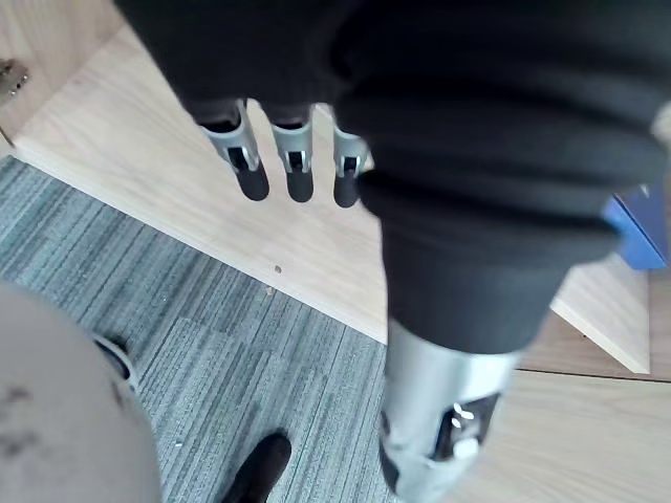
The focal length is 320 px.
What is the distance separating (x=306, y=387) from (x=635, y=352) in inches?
20.47

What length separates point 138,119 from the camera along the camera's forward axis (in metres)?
0.497

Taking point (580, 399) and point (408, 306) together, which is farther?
point (580, 399)

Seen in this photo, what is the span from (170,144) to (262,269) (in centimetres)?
25.4

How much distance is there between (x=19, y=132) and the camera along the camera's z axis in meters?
0.414

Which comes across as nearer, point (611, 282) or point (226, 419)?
point (611, 282)

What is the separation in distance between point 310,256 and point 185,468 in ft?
1.347

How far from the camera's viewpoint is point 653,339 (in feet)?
1.338

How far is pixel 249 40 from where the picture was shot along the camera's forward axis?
4.6 cm

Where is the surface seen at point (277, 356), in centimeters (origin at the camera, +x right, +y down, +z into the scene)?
(-13.0, 19.2, 61.3)

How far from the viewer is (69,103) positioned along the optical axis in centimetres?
44.7

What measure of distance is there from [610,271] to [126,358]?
2.250 ft

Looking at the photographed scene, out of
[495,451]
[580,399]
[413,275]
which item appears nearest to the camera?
[413,275]

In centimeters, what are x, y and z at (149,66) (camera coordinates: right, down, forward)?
(-31.5, -31.1, 51.3)

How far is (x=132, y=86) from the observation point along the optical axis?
497 mm

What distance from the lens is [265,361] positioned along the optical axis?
0.601 m

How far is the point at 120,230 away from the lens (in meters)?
0.514

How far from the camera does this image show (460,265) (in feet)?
0.165

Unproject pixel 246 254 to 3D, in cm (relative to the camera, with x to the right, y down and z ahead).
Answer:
(-17.2, -0.8, 55.8)

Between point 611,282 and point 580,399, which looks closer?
point 611,282

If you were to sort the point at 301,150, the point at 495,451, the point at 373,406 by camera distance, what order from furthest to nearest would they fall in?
the point at 373,406 → the point at 495,451 → the point at 301,150

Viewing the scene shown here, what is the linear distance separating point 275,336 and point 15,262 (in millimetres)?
402

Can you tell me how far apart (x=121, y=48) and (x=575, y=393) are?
0.875 meters
